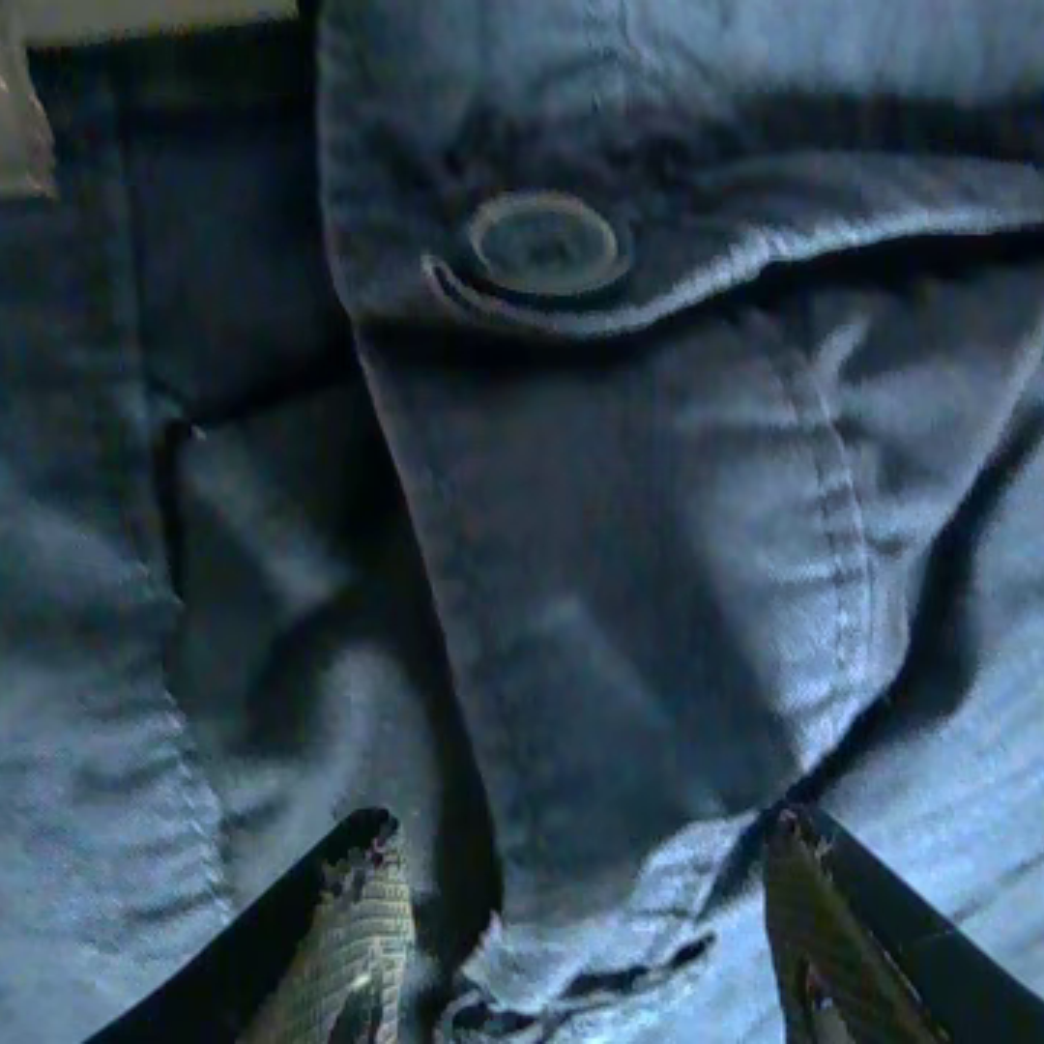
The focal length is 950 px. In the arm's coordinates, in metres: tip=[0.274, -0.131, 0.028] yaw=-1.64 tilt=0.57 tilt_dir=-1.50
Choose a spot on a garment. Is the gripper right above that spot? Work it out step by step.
Garment: pixel (688, 520)
Where the gripper would land: (562, 833)
Offset right in the picture ~ 0.018 m
Offset up in the picture ~ 0.031 m
Picture right, in the arm's axes = (cos(yaw), sin(yaw)) = (cos(-1.64), sin(-1.64)) = (-0.069, -0.998)
Picture up, in the arm's axes = (-sin(yaw), cos(yaw)) = (0.998, -0.069)
Move = offset right * picture right + offset up * picture up = 0.018 * (-0.069, -0.998) + 0.031 * (0.998, -0.069) = (0.030, -0.020) m
New position = tip + move = (0.274, -0.131) + (0.030, -0.020) = (0.304, -0.151) m
Length of the move = sqrt(0.030**2 + (-0.020)**2) = 0.036 m
Lined up (within 0.02 m)? 0.036 >= 0.02, so no
